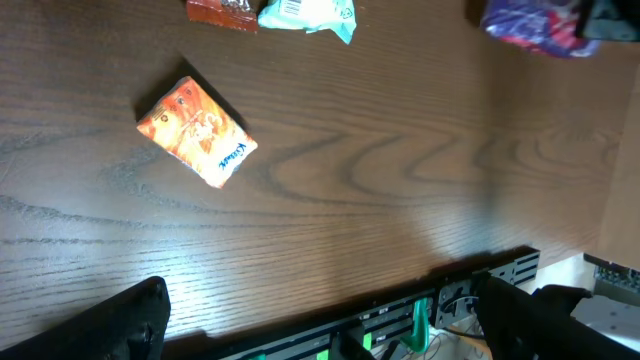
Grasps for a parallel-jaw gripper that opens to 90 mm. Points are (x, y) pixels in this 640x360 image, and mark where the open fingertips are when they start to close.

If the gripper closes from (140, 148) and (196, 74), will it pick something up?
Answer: Yes

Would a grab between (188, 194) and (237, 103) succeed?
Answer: Yes

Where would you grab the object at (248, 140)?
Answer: [[166, 167], [225, 101]]

